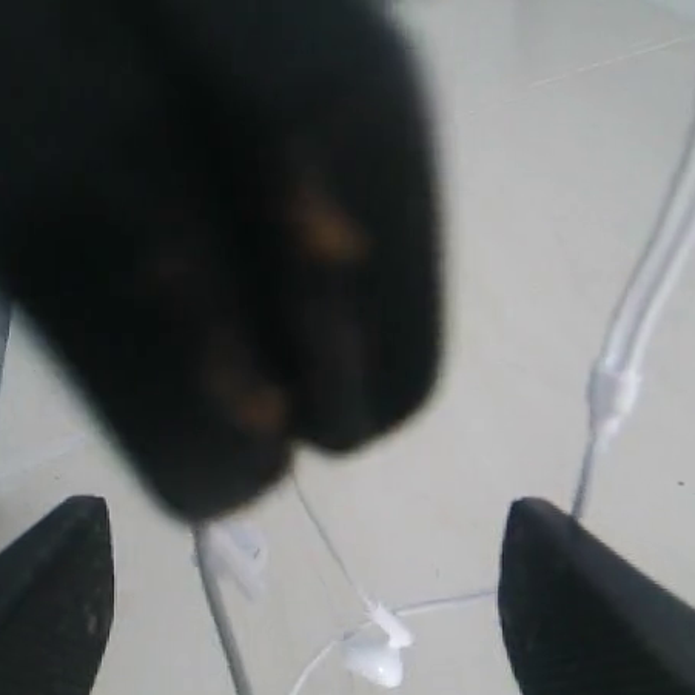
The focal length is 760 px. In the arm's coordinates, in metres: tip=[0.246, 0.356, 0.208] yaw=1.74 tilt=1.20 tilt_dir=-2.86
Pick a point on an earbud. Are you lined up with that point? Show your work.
Earbud: pixel (376, 660)
Where the gripper would land, going straight down: below the picture
Gap right in the picture ≈ -0.033 m
Gap up in the picture ≈ 0.097 m
Picture right, in the arm's axes = (cos(yaw), sin(yaw)) = (cos(1.74), sin(1.74)) = (-0.168, 0.986)
Picture up, in the arm's axes = (-sin(yaw), cos(yaw)) = (-0.986, -0.168)
Move = gap right × picture right + gap up × picture up = -0.033 × (-0.168, 0.986) + 0.097 × (-0.986, -0.168) = (-0.090, -0.049) m
Goal = tip + move = (0.246, 0.356) + (-0.090, -0.049) = (0.156, 0.307) m
Length of the move = √((-0.090)² + (-0.049)²) = 0.102 m
Lined up (within 0.02 m)? 0.102 ≥ 0.02, so no
